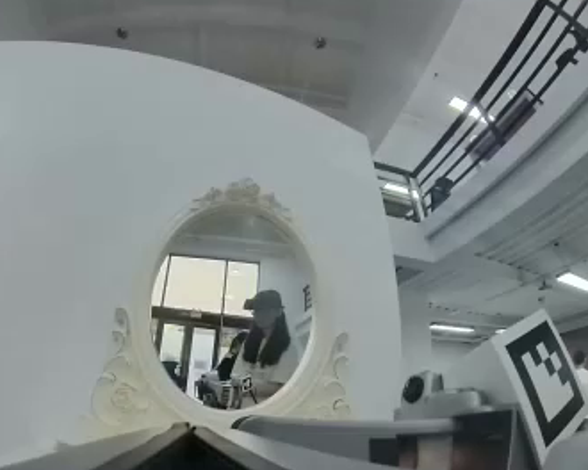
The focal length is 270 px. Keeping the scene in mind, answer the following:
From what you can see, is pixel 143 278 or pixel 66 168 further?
pixel 66 168

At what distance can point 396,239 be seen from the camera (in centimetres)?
342.5

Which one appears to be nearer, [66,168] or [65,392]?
[65,392]

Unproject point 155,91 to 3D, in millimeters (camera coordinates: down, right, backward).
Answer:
(-699, -573, -1108)

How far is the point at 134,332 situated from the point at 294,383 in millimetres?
434

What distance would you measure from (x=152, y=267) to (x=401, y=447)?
0.69 metres

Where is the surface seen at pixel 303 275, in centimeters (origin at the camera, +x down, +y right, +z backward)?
(11.9, 3.2, -83.5)

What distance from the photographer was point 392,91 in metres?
4.01

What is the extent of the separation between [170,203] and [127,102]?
638mm

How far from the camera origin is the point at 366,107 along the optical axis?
432.5 centimetres

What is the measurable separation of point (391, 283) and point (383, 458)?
878 mm

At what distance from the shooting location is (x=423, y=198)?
12.904 ft

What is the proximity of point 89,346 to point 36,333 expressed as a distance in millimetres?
182

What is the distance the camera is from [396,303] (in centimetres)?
89.5

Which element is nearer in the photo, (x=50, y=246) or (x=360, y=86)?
(x=50, y=246)

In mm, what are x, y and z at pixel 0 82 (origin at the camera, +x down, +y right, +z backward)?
(-1102, -1595, -952)

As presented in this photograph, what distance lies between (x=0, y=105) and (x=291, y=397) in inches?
75.11

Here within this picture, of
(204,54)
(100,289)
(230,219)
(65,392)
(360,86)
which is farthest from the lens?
(360,86)

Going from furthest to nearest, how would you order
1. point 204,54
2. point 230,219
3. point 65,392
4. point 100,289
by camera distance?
point 204,54 > point 230,219 > point 100,289 > point 65,392

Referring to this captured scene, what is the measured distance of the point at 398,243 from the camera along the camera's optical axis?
3398mm

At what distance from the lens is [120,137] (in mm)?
909

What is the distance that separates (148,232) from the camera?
0.75 m

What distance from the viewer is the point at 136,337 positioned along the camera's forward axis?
541 mm
